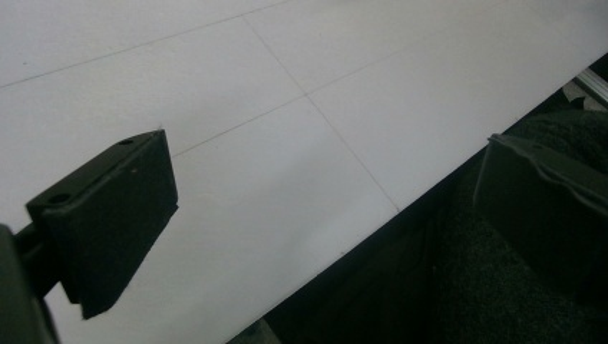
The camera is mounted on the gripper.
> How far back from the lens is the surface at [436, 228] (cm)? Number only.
22.9
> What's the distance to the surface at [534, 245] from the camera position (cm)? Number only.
7.2
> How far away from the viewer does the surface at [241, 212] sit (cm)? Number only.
18.3
